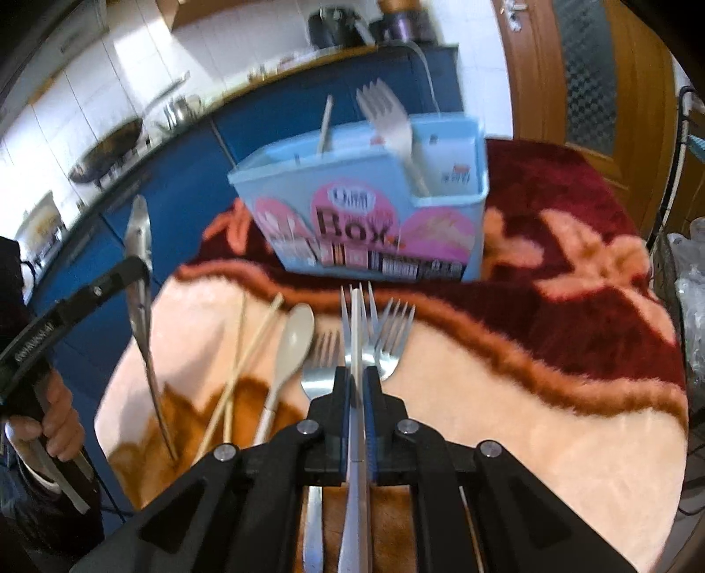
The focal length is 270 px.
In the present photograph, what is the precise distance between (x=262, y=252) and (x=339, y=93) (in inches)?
29.75

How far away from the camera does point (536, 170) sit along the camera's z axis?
250 mm

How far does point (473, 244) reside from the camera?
0.537ft

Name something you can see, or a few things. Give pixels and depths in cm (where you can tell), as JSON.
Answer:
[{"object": "thin white stick", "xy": [355, 335]}, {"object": "forks", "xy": [388, 340], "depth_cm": 17.0}, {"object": "fork", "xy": [388, 119], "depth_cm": 15.9}, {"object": "metal spoon", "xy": [140, 282], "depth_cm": 14.2}, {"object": "blue box", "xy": [370, 225], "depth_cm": 17.4}, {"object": "pale spoon", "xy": [294, 342], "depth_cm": 18.9}]

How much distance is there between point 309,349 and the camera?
186mm

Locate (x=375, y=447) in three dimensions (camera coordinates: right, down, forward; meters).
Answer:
(0.007, 0.043, 0.075)

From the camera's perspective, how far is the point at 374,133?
0.174 meters

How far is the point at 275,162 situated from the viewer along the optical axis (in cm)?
22.3

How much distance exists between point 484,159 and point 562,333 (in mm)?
122

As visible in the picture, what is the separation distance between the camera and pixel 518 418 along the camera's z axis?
0.390 feet

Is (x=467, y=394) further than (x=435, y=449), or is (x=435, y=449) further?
(x=467, y=394)

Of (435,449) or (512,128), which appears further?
(512,128)

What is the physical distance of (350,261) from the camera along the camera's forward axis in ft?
0.691

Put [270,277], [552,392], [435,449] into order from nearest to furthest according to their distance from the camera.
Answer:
[435,449] → [552,392] → [270,277]

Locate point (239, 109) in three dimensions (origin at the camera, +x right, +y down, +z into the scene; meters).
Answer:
(-0.312, -0.538, 0.544)

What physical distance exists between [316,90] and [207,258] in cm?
69.4

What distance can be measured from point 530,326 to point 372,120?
17.9cm

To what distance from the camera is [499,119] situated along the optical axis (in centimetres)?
101.7
